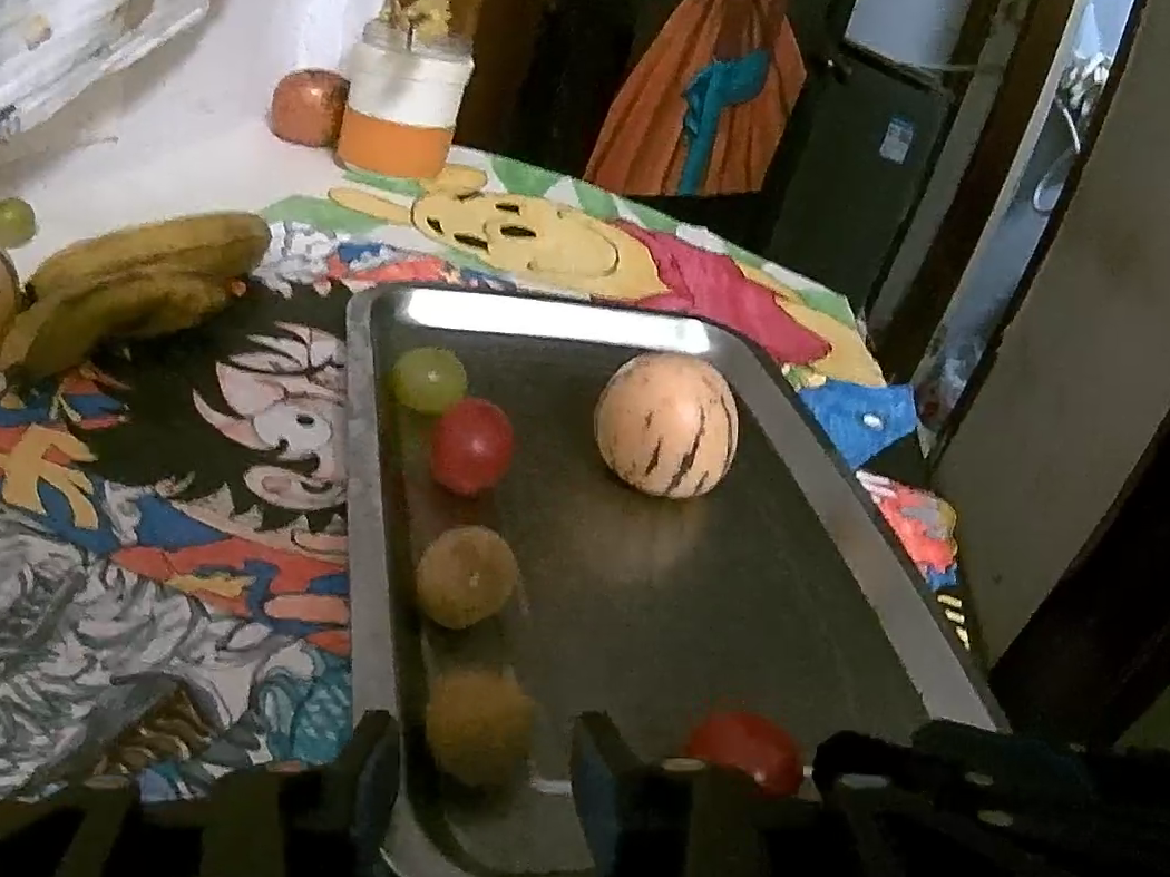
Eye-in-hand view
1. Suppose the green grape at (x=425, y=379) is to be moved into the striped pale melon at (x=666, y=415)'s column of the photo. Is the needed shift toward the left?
No
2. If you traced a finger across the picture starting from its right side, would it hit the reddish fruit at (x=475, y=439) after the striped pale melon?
Yes
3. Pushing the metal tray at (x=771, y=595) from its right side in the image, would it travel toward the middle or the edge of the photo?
The middle
